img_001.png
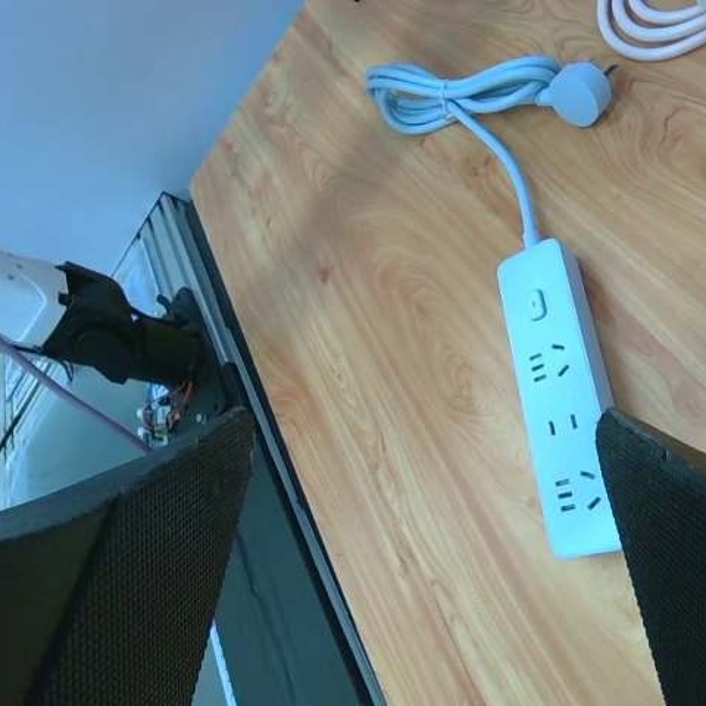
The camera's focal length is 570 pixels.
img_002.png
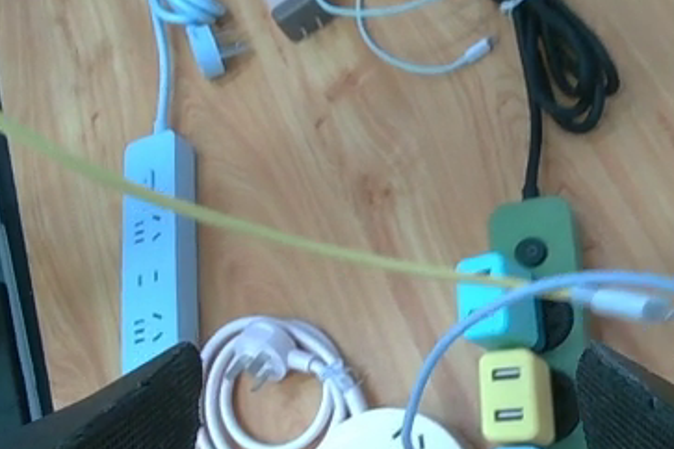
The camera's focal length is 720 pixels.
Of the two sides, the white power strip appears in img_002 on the left.
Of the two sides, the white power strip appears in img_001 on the right.
